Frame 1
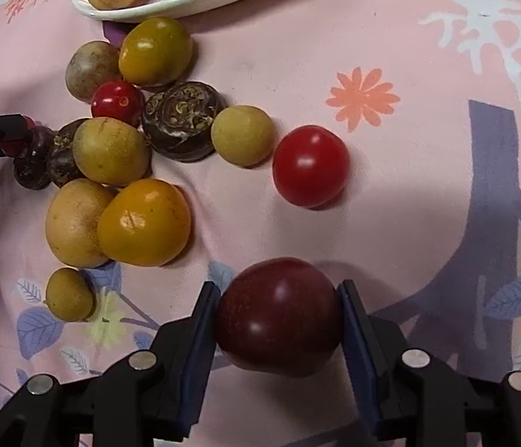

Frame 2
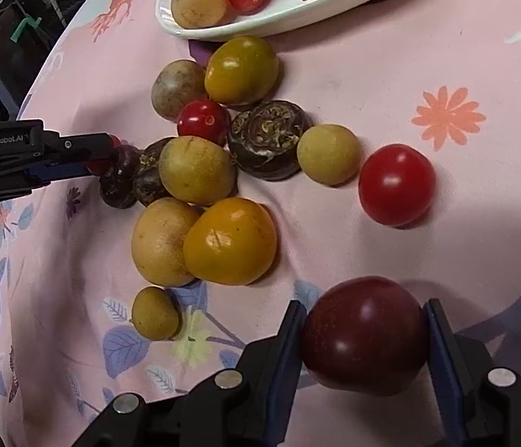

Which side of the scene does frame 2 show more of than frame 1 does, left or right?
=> Left.
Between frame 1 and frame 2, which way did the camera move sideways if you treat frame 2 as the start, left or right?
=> Right.
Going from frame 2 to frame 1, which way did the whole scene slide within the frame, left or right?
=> Left.
